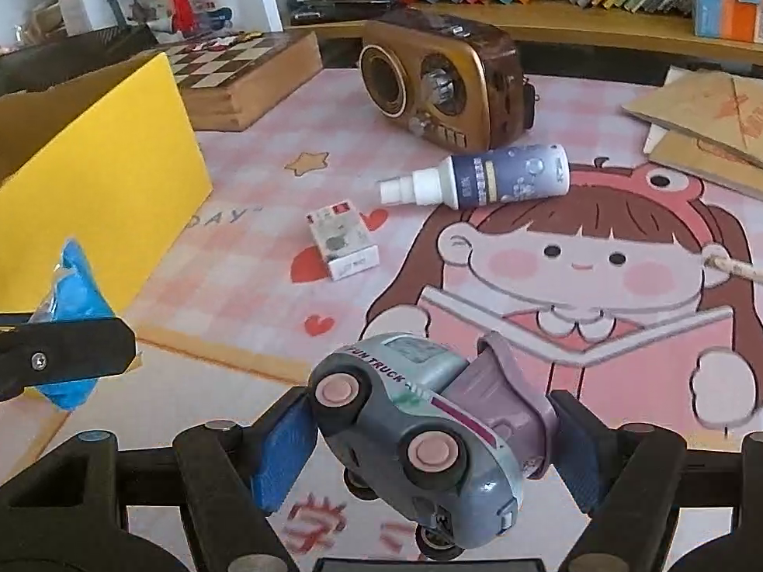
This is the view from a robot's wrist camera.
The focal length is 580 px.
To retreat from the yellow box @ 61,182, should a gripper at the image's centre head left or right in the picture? right
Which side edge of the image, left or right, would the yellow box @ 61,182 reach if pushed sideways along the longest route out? right
